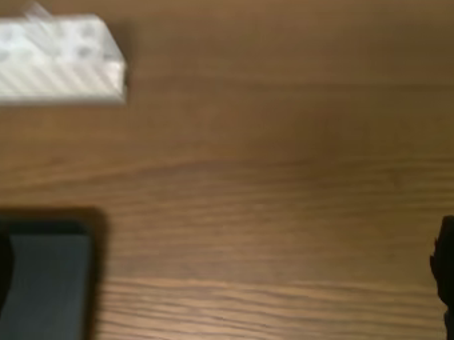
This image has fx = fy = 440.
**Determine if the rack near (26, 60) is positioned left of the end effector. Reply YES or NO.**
YES.

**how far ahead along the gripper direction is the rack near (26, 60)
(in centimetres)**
32.7 centimetres forward.

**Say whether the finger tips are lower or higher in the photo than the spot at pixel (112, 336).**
Higher.

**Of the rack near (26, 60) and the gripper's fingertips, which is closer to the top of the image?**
The rack near (26, 60).

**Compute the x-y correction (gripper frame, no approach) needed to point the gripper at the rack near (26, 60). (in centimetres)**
20.0 centimetres left; 9.1 centimetres down.

